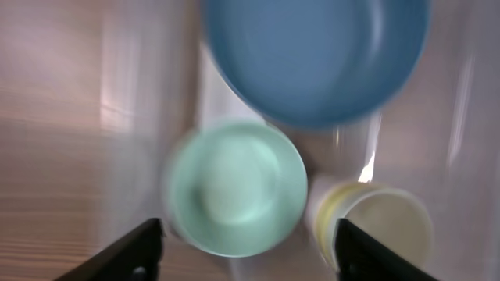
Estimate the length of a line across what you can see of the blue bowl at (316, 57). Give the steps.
True size ≈ 18.6 cm
Edges: (217, 64), (414, 64)
Apparent size = 414 - 217 = 197 px
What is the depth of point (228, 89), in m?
0.276
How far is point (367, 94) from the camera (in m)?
0.251
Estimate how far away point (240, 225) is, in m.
0.284
